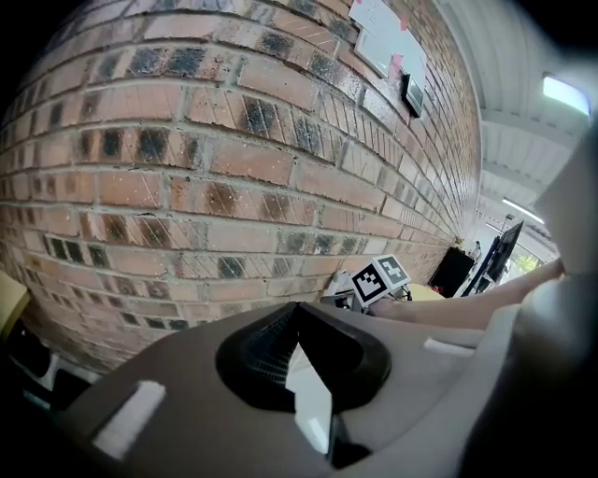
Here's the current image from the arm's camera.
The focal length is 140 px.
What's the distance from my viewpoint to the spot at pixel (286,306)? Roughly 9.8 cm
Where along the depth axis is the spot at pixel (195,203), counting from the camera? Roughly 16.7 cm
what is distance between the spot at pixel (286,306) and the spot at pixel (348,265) Roughly 32.0 cm
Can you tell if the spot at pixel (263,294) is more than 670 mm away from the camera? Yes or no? No
